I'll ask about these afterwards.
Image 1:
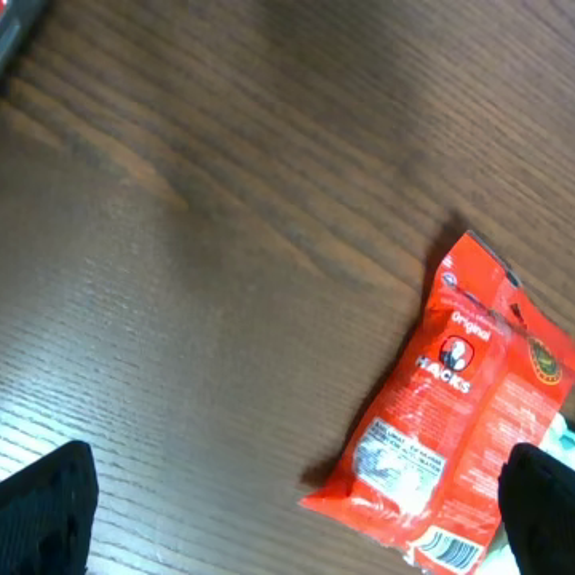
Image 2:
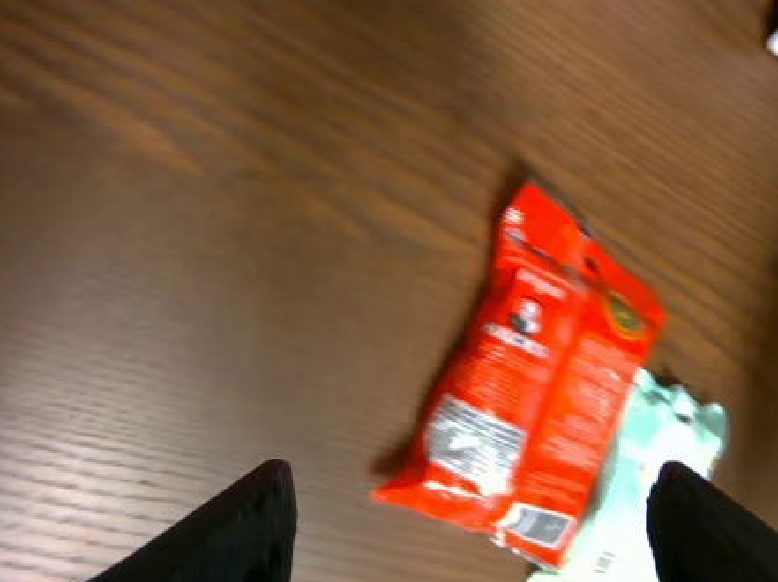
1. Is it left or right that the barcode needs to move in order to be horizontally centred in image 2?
Left.
